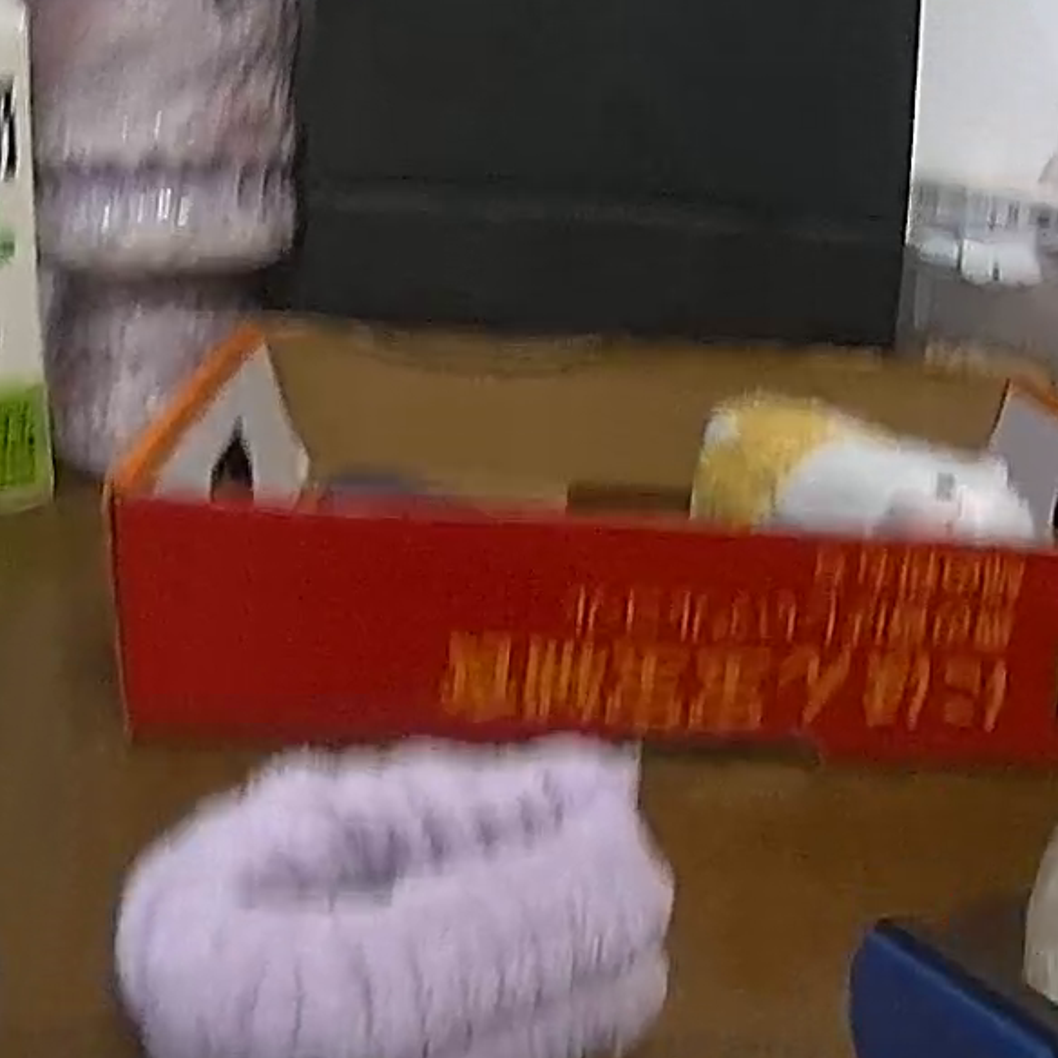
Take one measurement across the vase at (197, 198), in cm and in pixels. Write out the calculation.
Real size ≈ 10.6 cm
Endpoints: (38, 198), (294, 198)
Apparent size = 294 − 38 = 256 px
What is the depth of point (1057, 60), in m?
0.61
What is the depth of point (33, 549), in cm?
49.7
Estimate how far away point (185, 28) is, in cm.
49.9
